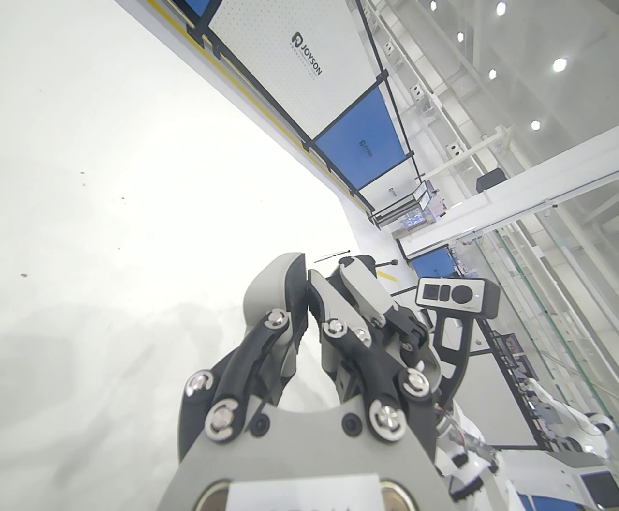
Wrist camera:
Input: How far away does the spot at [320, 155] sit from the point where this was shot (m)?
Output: Around 2.740 meters.
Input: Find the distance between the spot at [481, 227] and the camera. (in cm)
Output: Roughly 358.2 centimeters.
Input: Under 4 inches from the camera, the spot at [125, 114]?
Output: no
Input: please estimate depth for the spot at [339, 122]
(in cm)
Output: Roughly 236.9 centimeters.
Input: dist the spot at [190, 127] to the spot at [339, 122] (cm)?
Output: ~256.9 centimeters
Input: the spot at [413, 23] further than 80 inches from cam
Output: yes
